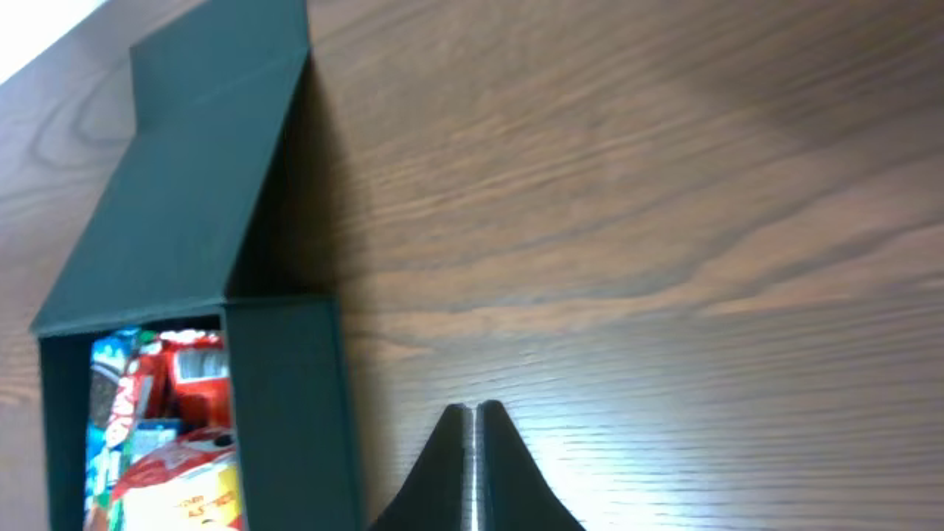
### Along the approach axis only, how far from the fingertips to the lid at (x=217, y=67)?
Close to 31.9 cm.

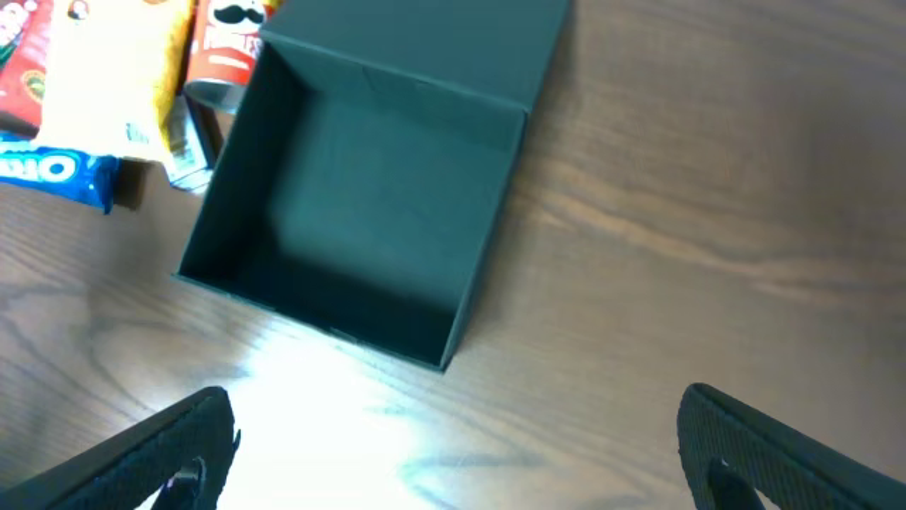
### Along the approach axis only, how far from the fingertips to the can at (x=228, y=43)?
Close to 29.9 cm.

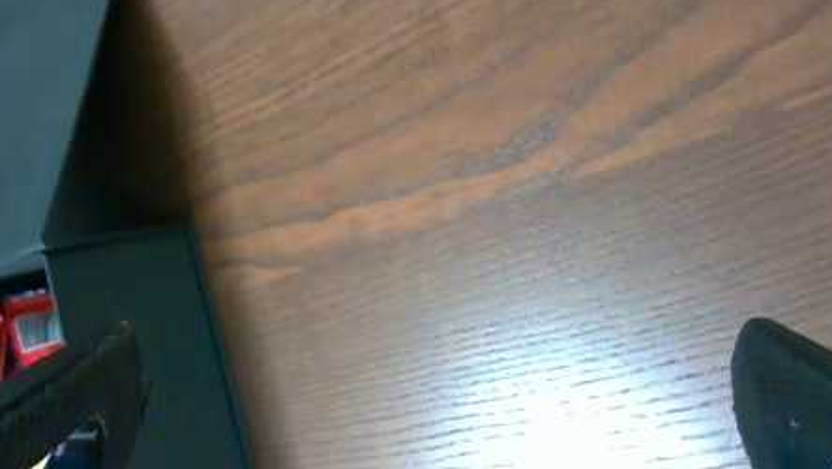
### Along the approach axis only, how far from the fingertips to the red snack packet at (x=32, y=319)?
Close to 18.2 cm.

